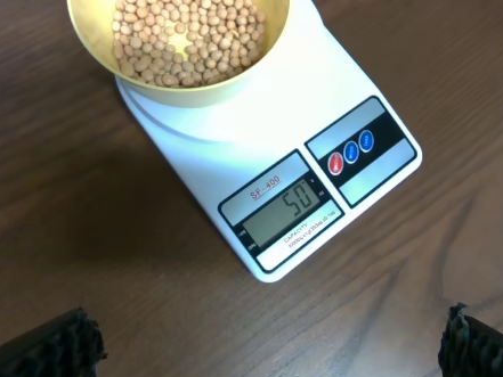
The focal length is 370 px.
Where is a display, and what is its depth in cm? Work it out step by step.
Pixel: (295, 203)
Opposite edges: (251, 237), (312, 189)
Size in the image = sqrt((312 - 251)^2 + (237 - 189)^2) = 78 px
Real size ≈ 5.2 cm
Depth = focal length * real size / size in the image = 370 * 5.2 / 78 = 24.7 cm
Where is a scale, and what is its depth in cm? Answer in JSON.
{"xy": [287, 155], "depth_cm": 24.7}
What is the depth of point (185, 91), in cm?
18.5
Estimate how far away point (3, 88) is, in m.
0.258
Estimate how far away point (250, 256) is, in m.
0.233
